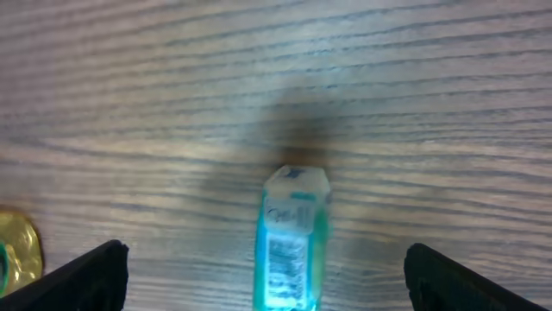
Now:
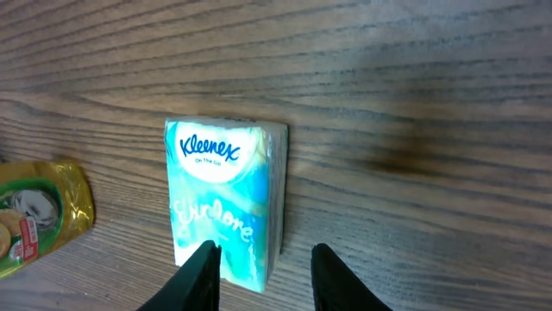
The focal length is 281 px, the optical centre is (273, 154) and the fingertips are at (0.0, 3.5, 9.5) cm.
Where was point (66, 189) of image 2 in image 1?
[9, 244]
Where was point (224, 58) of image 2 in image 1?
[209, 106]
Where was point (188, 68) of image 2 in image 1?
[172, 114]
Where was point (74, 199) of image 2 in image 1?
[18, 254]
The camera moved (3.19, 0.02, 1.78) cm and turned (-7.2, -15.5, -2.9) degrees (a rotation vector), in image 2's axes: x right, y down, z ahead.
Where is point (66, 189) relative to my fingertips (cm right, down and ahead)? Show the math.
In image 1: (9, 244)
Lens distortion: small
Corrected for the turn = (9, 244) rotated by (7.2, 15.5, 2.9) degrees = (127, 185)
Shift in x = 127 - 66 = 61 px
Pixels from centre = 127 - 273 = -146 px
Depth = (focal length * move right - pixels from centre * move ahead) / shift = (281 * 3.19 - (-146) * 1.78) / 61 = (896.39 - (-259.88)) / 61 = 1156.27 / 61 = 19.0 cm
Right of the camera ≈ -14.2 cm
Down from the camera ≈ 2.4 cm
Offset = (right, down, depth) - fingertips = (-14.2, 2.4, 19.0) - (0.0, 3.5, 9.5) = (-14.2, -1.1, 9.5) cm
Between the fingers? no
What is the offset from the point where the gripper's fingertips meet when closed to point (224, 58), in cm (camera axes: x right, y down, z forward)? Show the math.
In image 1: (209, 106)
Lens distortion: small
Corrected for the turn = (209, 106) rotated by (7.2, 15.5, 2.9) degrees = (289, 69)
Shift in x = 289 - 224 = 65 px
Pixels from centre = 289 - 273 = 16 px
Depth = (focal length * move right - pixels from centre * move ahead) / shift = (281 * 3.19 - 16 * 1.78) / 65 = (896.39 - 28.48) / 65 = 867.91 / 65 = 13.4 cm
Right of the camera = (x - centre x) * depth / focal length = (224 - 273) * 13.4 / 281 = -2.3 cm
Down from the camera = (y - centre y) * depth / focal length = (58 - 154) * 13.4 / 281 = -4.6 cm
Offset = (right, down, depth) - fingertips = (-2.3, -4.6, 13.4) - (0.0, 3.5, 9.5) = (-2.3, -8.1, 3.9) cm
Between the fingers? no
